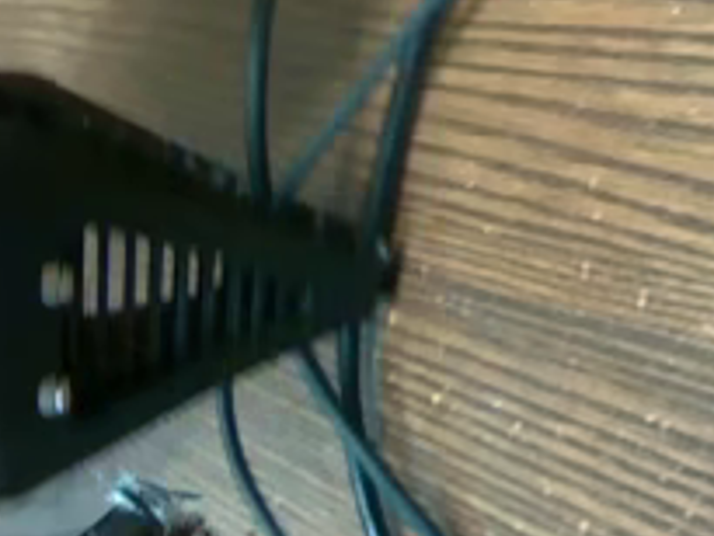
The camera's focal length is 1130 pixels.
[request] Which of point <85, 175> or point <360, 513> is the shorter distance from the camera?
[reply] point <85, 175>
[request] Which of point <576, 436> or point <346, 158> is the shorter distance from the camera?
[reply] point <576, 436>
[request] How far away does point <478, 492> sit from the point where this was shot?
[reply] around 0.218 m
